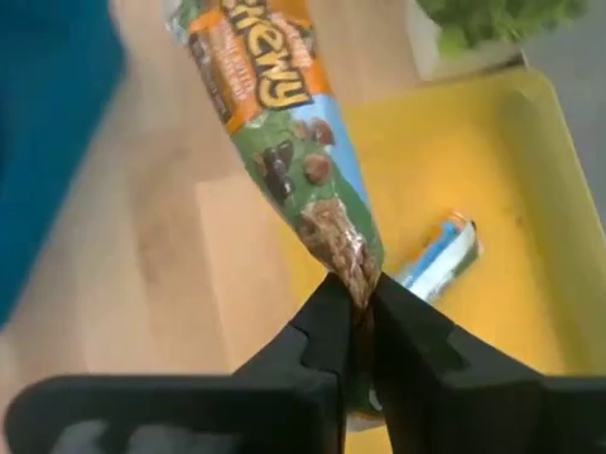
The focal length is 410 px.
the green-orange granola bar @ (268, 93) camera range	9.3 cm.
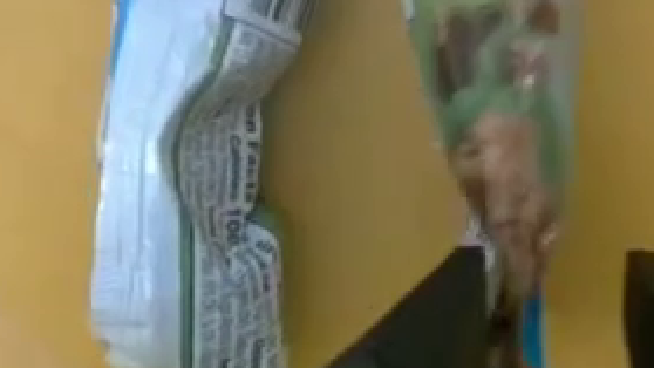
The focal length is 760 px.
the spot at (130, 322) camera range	12.2 cm.
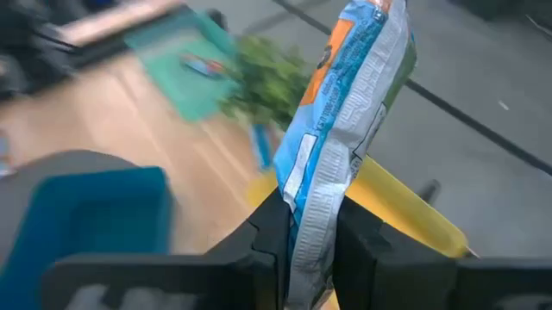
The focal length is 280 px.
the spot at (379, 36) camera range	8.2 cm.
